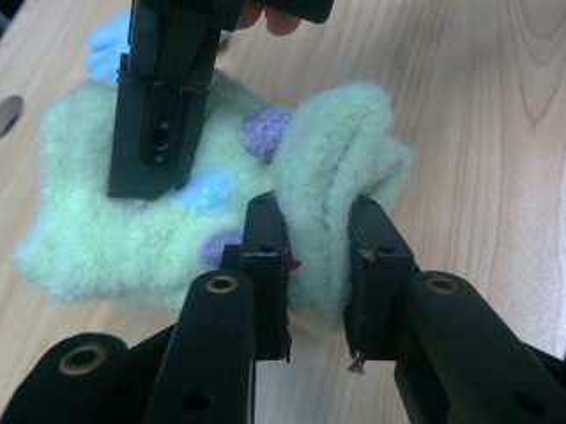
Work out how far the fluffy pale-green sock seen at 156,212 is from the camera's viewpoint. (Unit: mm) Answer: Depth: 103 mm.
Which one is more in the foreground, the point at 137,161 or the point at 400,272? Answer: Looks like the point at 400,272.
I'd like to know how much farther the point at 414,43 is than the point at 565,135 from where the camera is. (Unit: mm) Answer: By about 43 mm.
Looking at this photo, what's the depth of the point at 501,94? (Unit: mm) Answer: It's roughly 173 mm from the lens.
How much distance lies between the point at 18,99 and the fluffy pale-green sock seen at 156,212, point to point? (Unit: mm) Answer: Around 315 mm, point to point.
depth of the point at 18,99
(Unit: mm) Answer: 327 mm.
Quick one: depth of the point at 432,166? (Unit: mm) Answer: That's 171 mm.
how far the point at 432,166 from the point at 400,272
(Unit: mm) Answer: About 110 mm, straight-line.
